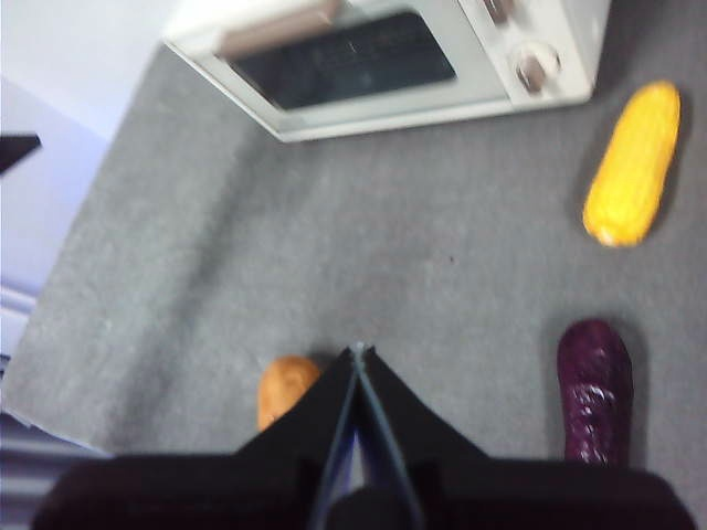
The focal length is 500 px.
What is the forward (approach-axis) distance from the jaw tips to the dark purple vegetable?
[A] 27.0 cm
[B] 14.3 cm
[B] 14.3 cm
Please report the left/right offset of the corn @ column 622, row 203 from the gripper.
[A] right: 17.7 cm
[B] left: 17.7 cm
[A] right: 17.7 cm
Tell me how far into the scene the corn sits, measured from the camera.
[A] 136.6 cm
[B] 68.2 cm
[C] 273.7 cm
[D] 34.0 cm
[D] 34.0 cm
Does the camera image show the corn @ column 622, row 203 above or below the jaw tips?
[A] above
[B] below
[A] above
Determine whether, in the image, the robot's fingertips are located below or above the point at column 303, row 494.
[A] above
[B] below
[A] above
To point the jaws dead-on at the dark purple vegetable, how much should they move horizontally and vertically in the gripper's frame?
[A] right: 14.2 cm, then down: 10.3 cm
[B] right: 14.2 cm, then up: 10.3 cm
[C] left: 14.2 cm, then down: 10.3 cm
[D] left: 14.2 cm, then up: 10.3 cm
[A] right: 14.2 cm, then down: 10.3 cm
